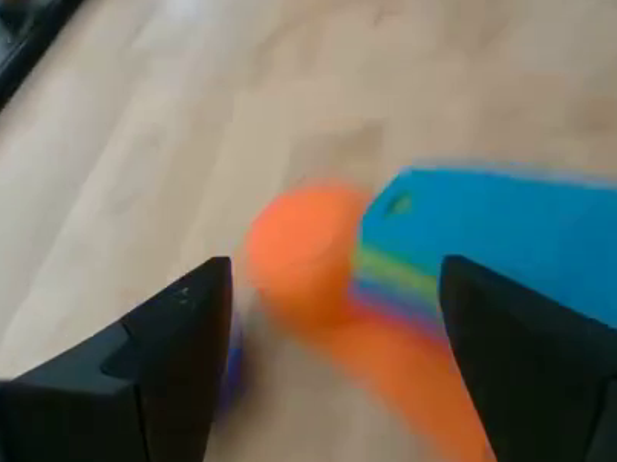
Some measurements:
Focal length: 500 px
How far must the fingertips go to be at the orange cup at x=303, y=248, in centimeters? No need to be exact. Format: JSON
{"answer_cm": 7}
